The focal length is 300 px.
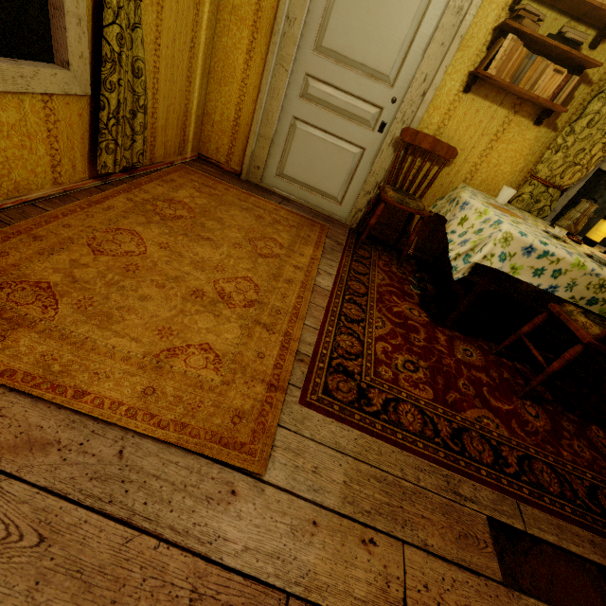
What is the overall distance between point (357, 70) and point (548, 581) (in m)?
3.65

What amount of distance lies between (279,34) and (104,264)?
8.44 feet

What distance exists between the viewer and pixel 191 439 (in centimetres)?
111

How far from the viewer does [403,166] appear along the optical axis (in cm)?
289

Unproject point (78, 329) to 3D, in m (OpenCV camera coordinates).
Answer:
(-0.95, 0.11, 1.28)

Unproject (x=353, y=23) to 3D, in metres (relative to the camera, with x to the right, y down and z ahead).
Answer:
(0.44, -2.41, 2.61)

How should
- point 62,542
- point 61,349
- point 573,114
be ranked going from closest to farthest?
point 62,542, point 61,349, point 573,114

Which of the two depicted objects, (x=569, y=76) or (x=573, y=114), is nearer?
(x=569, y=76)

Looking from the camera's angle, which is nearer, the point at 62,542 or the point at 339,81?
the point at 62,542

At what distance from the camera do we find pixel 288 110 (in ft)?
10.1

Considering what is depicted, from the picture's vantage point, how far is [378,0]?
2506 mm

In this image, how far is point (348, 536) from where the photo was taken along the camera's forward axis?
1059 mm

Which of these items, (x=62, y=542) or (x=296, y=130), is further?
(x=296, y=130)

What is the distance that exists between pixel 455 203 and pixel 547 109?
3.87 feet

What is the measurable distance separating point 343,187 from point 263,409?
275cm

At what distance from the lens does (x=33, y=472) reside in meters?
0.90

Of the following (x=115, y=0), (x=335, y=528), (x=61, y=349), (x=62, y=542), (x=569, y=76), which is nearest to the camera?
(x=62, y=542)

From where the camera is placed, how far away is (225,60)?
9.57 feet

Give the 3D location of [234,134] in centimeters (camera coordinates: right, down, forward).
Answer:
(-74, -181, 326)

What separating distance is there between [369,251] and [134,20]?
8.01 ft

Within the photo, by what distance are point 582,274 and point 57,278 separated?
117 inches

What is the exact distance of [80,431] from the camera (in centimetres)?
102

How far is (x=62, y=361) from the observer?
1.16 metres
